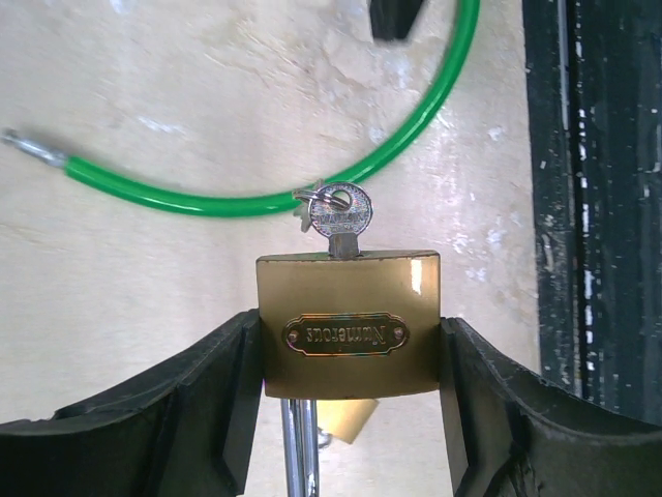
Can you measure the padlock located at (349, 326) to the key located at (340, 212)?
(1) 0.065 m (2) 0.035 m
2

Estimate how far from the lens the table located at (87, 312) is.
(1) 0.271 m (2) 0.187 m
1

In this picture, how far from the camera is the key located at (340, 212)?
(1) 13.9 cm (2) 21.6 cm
1

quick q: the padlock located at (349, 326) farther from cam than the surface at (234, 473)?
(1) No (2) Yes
2

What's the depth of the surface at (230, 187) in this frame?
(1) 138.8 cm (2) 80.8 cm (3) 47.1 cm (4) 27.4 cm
4

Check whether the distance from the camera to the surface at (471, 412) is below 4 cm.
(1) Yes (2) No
2

